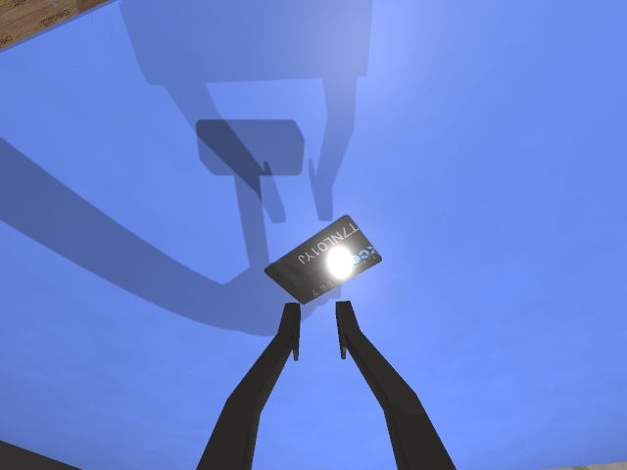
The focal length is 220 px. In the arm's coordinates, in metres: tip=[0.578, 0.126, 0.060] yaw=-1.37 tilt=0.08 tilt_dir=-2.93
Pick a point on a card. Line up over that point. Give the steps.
Card: pixel (324, 260)
Where the gripper would land: (316, 261)
Error right in the picture ≈ 0.007 m
Error up in the picture ≈ 0.001 m
Picture right, in the arm's axes = (cos(yaw), sin(yaw)) = (cos(-1.37), sin(-1.37)) = (0.199, -0.980)
Picture up, in the arm's axes = (-sin(yaw), cos(yaw)) = (0.980, 0.199)
Move = error right × picture right + error up × picture up = 0.007 × (0.199, -0.980) + 0.001 × (0.980, 0.199) = (0.002, -0.007) m
Target = tip + move = (0.578, 0.126) + (0.002, -0.007) = (0.580, 0.119) m
Distance to move = √(0.002² + (-0.007)²) = 0.007 m
Lined up to begin with (within 0.02 m)? 0.007 < 0.02, so yes
